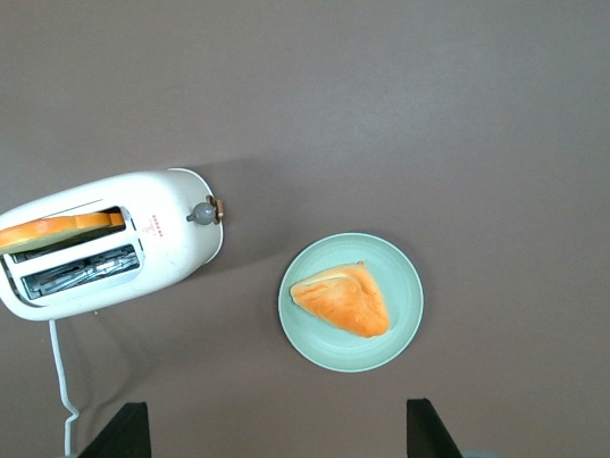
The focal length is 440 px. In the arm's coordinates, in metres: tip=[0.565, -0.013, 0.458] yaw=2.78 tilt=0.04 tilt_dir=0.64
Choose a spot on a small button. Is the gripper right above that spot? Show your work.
Small button: at (203, 214)
Spot straight below the gripper: (311, 230)
Error right in the picture ~ -0.110 m
Error up in the picture ~ 0.039 m
Picture right, in the arm's axes = (cos(yaw), sin(yaw)) = (cos(2.78), sin(2.78)) = (-0.935, 0.354)
Picture up, in the arm's axes = (-sin(yaw), cos(yaw)) = (-0.354, -0.935)
Move = error right * picture right + error up * picture up = -0.110 * (-0.935, 0.354) + 0.039 * (-0.354, -0.935) = (0.089, -0.075) m
New position = tip + move = (0.565, -0.013) + (0.089, -0.075) = (0.654, -0.088) m
Length of the move = sqrt(0.089**2 + (-0.075)**2) = 0.116 m
Lined up (within 0.02 m)? 0.116 >= 0.02, so no
